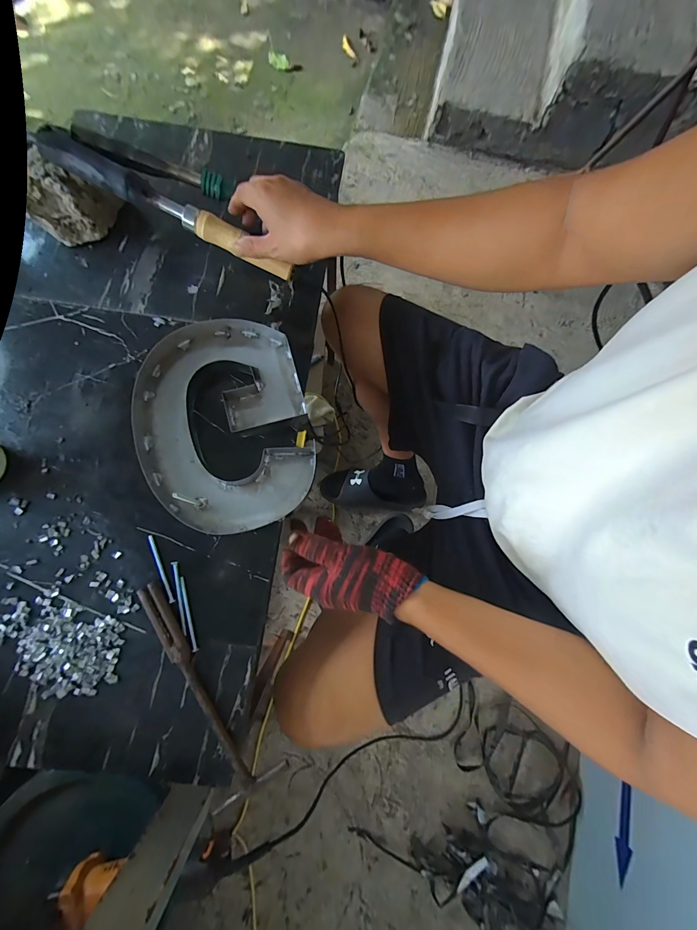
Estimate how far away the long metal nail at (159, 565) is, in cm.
37.6
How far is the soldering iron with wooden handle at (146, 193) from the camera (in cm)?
42.4
